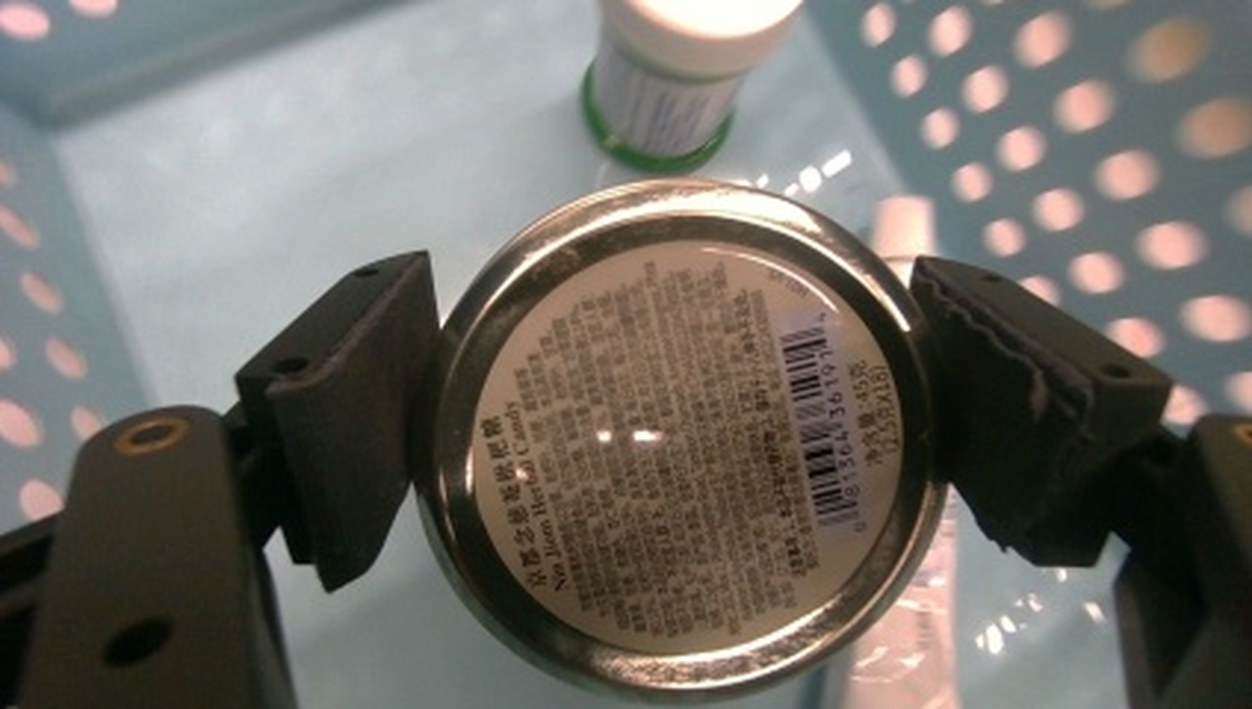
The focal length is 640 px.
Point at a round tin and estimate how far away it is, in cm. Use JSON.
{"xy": [680, 491], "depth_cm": 7.3}
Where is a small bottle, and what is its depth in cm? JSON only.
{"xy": [680, 51], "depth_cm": 11.8}
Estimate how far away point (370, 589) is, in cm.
14.5
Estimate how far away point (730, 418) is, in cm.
7.2
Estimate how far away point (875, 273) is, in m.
0.073
